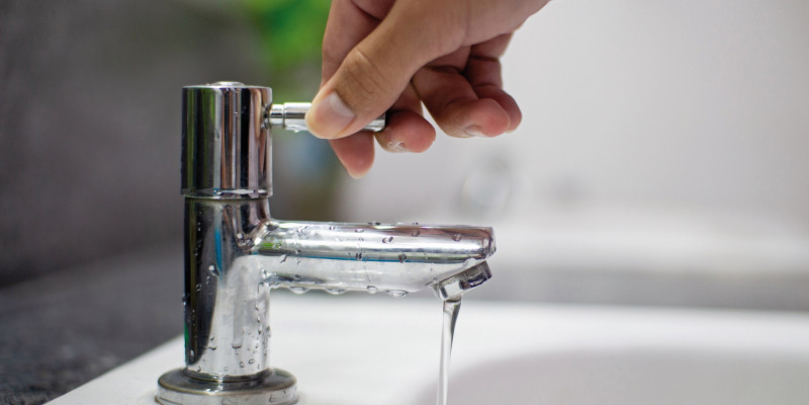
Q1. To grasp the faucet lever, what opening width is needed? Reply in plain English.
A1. I'd estimate 1.3 cm.

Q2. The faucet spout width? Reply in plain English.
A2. Around 3.0 cm, I'd say.

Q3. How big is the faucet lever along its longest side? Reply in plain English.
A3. Somewhere around 5.4 cm.

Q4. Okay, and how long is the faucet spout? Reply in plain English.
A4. It's 10.7 cm long.

